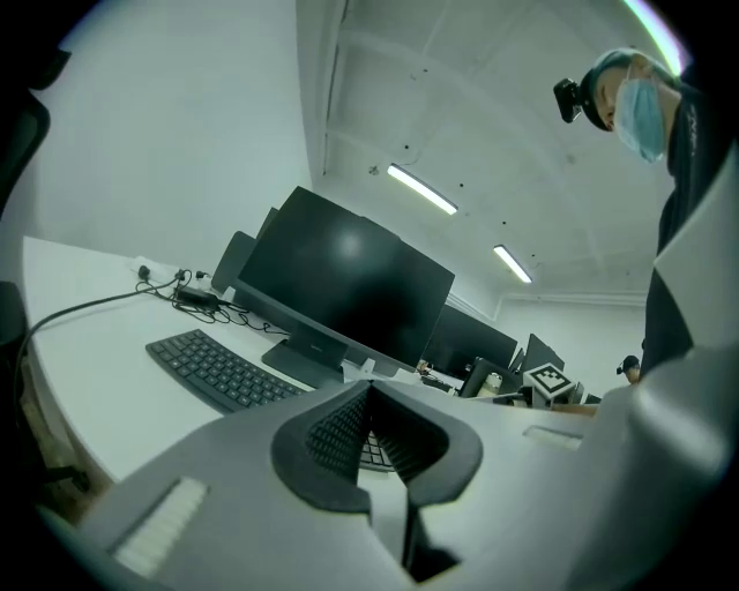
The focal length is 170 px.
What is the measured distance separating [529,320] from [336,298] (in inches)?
187.40

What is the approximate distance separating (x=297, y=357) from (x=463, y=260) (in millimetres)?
4312

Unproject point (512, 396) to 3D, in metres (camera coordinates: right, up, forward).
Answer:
(0.198, -0.143, 0.181)

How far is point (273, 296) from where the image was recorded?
1.312 ft

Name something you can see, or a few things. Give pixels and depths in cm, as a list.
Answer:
- keyboard [214, 367]: 21.4 cm

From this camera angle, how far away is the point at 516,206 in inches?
86.47

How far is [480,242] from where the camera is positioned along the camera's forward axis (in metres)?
3.387

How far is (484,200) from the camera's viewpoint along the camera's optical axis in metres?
2.472

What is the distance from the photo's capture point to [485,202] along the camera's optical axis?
2500 mm

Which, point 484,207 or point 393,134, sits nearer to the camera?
point 393,134

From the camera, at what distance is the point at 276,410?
0.062 metres

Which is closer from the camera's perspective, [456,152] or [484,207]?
[456,152]

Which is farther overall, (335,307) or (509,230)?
(509,230)

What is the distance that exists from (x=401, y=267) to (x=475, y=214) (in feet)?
11.021

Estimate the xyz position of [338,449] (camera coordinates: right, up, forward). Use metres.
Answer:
(-0.015, -0.077, 0.069)

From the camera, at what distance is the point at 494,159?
1776 millimetres

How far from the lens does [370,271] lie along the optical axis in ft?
1.482
